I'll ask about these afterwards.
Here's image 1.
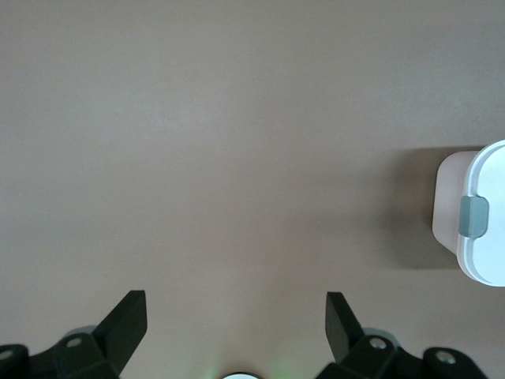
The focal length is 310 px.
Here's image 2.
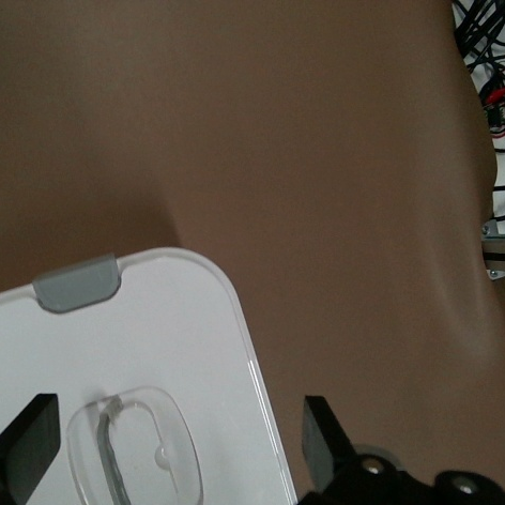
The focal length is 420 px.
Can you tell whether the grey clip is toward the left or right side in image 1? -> right
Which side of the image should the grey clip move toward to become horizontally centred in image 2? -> right
